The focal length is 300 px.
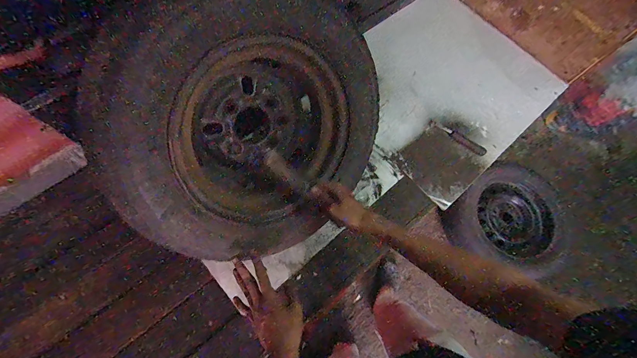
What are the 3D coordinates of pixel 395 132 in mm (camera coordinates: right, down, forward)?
(211, -129, 814)

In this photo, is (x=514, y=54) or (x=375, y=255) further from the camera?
(x=514, y=54)

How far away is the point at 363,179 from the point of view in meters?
0.764

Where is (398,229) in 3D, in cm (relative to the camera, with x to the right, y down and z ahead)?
(19.7, 12.3, 72.4)

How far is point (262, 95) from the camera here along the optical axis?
0.577 metres

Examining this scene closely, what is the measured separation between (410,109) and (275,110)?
1.405 ft

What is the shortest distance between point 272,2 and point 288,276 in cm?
55.7

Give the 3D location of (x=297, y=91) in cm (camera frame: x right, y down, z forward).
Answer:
(-4.1, -17.6, 59.2)

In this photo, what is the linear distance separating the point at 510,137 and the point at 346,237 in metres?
0.556

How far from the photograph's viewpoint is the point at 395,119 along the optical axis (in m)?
0.815

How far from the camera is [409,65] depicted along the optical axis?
82.6cm

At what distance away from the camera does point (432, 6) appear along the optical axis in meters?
0.804

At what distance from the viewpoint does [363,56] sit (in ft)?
1.806

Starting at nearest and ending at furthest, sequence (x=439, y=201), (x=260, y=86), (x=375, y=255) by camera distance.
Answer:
(x=260, y=86), (x=375, y=255), (x=439, y=201)

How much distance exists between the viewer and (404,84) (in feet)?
2.697

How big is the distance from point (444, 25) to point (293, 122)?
22.03 inches

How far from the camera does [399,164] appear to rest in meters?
0.784

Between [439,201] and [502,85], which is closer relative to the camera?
[439,201]

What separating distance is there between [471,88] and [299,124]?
22.83 inches

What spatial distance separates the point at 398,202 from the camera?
0.760 meters

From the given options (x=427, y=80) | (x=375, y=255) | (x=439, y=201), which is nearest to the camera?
(x=375, y=255)

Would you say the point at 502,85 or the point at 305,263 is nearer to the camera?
the point at 305,263

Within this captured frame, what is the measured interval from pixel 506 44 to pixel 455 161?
15.94 inches
